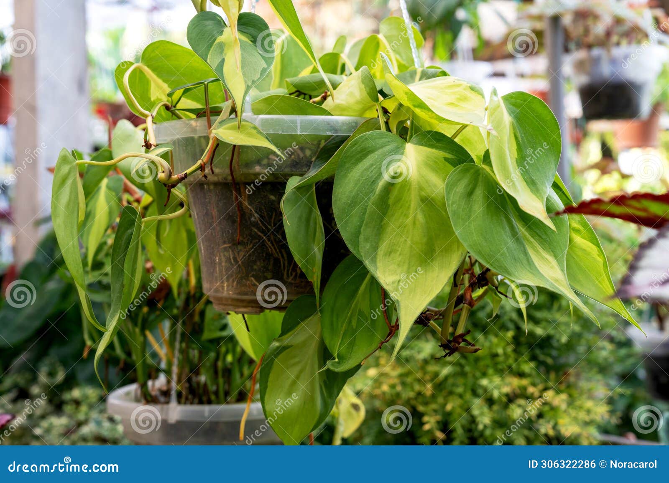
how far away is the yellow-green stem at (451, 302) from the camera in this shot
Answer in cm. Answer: 57.5 cm
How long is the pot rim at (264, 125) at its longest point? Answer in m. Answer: 0.140 m
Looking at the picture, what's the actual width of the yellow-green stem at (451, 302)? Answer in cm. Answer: 0.5 cm
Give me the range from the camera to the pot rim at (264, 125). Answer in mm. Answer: 562 mm
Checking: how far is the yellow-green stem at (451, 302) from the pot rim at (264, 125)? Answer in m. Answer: 0.171 m
